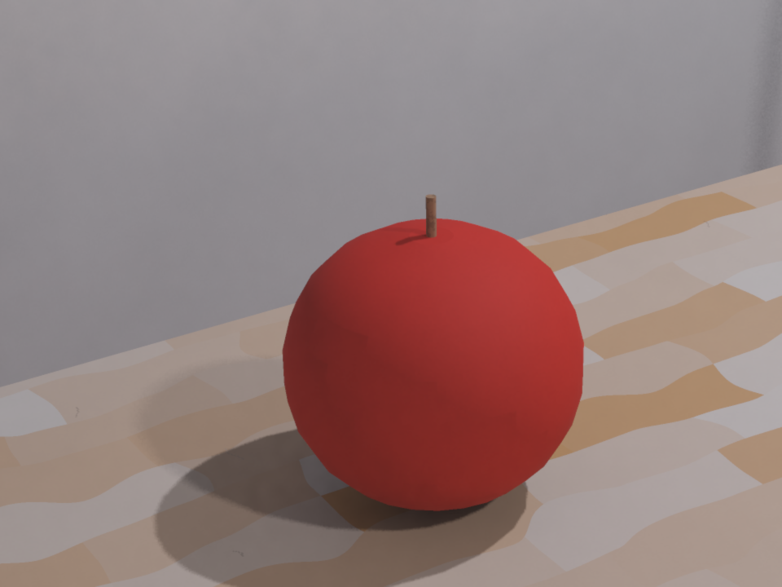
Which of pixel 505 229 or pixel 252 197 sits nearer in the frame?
pixel 252 197

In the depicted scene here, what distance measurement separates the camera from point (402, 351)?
406mm

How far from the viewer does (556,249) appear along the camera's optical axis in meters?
0.589

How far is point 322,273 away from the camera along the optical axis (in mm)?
431

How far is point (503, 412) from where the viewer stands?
41.0 centimetres

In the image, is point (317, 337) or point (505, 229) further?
point (505, 229)

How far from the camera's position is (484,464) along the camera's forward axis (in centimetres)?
41.5

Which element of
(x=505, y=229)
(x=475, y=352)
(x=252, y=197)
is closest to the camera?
(x=475, y=352)

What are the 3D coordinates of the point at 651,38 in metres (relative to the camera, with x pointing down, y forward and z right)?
(-0.117, 0.814, 0.119)

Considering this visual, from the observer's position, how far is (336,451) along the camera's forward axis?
16.60 inches

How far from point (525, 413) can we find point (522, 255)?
0.132 ft

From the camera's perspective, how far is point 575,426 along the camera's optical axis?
1.578 feet

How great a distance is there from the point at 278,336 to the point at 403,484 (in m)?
0.127

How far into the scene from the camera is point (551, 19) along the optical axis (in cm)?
77.9

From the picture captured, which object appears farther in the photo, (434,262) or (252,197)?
(252,197)

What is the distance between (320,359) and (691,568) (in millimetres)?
100

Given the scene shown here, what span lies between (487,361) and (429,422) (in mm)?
19

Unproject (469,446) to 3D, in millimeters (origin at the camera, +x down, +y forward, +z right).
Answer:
(35, 410, 18)

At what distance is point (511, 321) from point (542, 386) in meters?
0.017

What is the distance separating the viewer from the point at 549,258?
0.582 m

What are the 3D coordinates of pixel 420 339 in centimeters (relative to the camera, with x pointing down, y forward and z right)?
(1.0, 40.6, 0.7)

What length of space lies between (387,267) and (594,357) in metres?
0.120

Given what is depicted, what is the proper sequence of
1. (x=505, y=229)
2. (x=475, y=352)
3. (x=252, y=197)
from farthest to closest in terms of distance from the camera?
(x=505, y=229) → (x=252, y=197) → (x=475, y=352)
